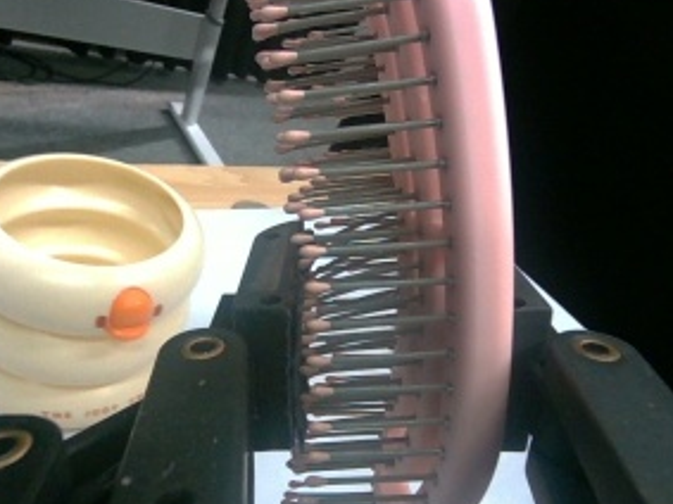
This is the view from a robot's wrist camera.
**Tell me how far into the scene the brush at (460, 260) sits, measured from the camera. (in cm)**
7.3cm

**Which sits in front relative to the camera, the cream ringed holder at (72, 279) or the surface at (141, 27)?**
The cream ringed holder at (72, 279)

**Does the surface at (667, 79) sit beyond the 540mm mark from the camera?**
Yes

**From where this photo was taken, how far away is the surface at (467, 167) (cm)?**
7.1cm

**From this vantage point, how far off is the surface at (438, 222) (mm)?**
77mm

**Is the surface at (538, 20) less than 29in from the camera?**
No

